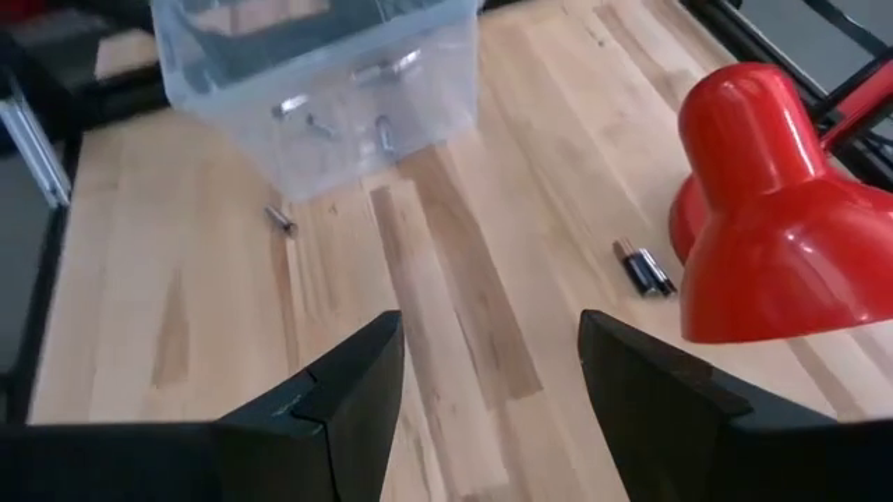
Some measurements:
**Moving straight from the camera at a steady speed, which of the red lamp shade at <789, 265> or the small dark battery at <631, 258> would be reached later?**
the small dark battery

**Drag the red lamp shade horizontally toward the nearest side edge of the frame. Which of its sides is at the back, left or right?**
left

